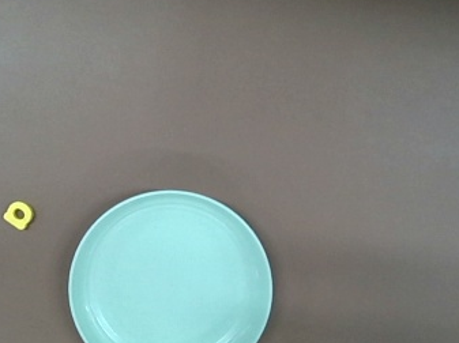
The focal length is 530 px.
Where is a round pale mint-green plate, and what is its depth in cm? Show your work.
Position in the image: (170, 278)
Opposite edges: (70, 289), (271, 289)
Size in the image = 271 - 70 = 201 px
Real size ≈ 20.0 cm
Distance from the camera = focal length × real size / size in the image = 530 × 20.0 / 201 = 52.7 cm
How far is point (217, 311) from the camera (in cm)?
53.9
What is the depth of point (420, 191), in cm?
52.8
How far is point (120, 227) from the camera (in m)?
0.53
